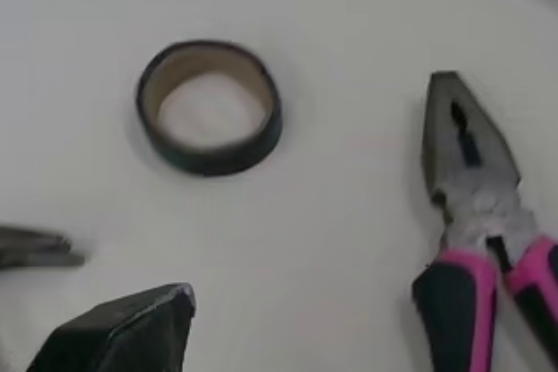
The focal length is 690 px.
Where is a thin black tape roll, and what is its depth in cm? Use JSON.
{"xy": [193, 58], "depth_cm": 21.6}
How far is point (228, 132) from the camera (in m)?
0.215
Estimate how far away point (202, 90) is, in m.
0.220
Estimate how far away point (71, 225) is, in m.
0.200
